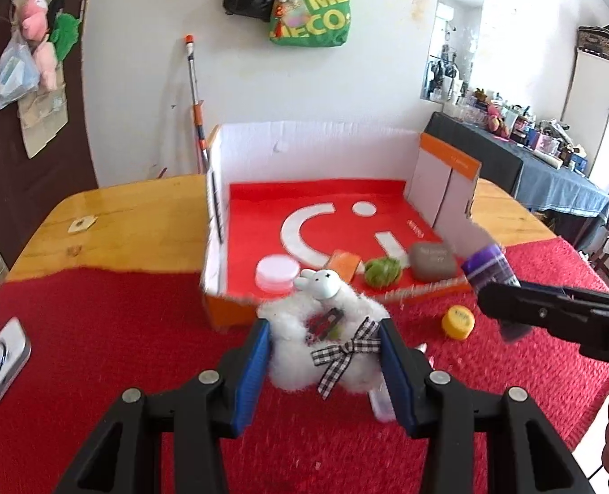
The surface at (509,211) is at a depth of 43.7 centimetres.
The photo places the surface at (122,156) at a depth of 115.8 centimetres.
The surface at (133,240) lies at roughly 29.4 centimetres from the camera.
